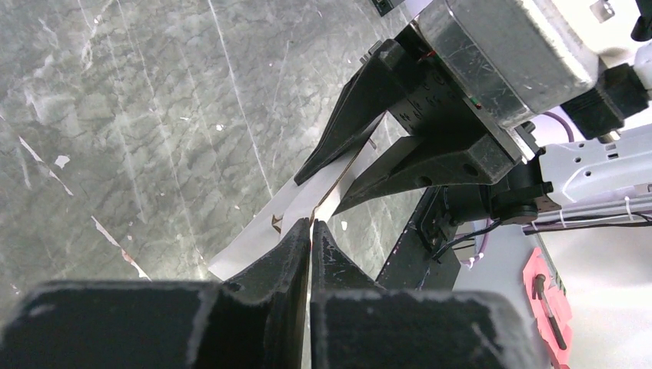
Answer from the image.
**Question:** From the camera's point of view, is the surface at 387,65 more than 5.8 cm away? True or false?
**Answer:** True

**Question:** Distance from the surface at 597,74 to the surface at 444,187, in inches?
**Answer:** 17.2

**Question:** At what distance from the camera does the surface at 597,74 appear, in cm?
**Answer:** 7.5

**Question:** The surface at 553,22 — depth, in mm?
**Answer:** 73

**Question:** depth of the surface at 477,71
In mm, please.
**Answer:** 85

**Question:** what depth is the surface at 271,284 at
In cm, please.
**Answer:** 7.8

